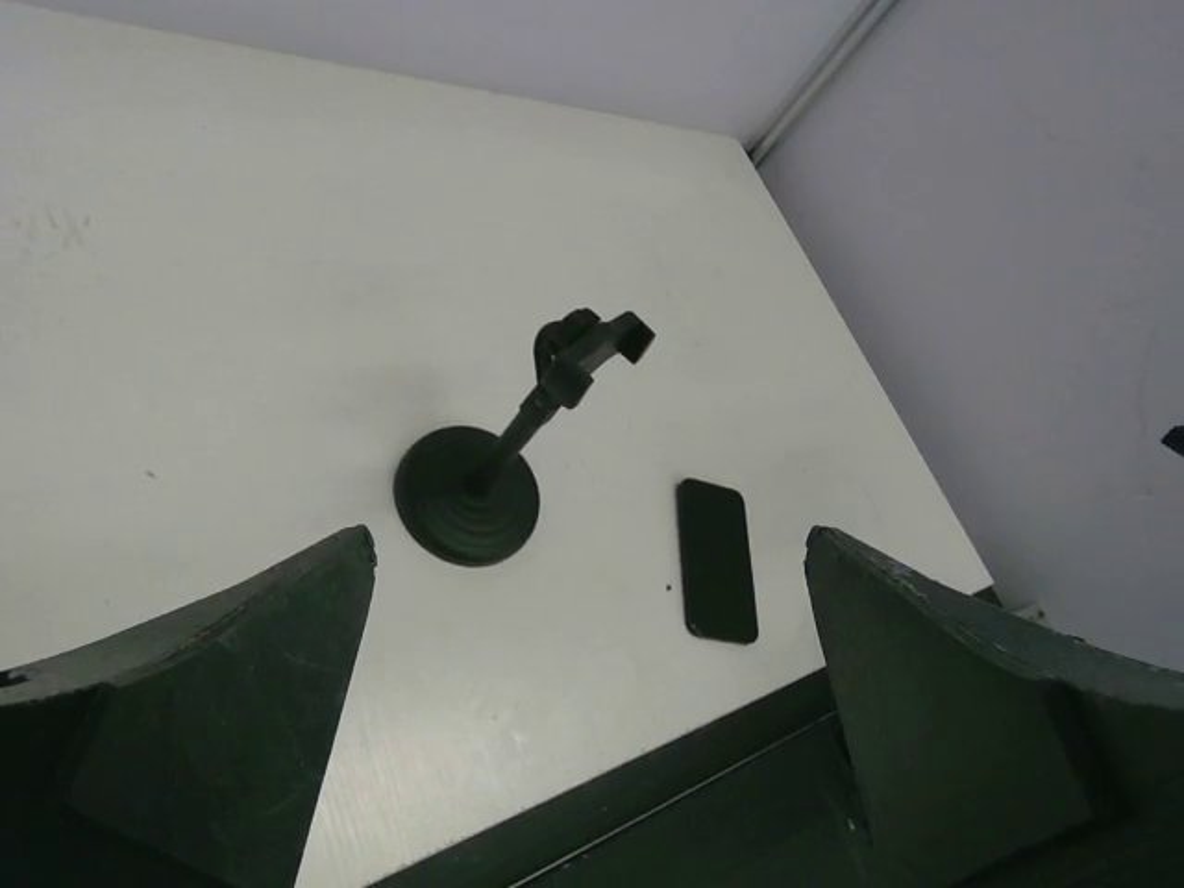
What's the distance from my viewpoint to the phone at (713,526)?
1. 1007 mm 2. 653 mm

2.

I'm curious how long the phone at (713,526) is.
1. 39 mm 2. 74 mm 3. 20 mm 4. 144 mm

4.

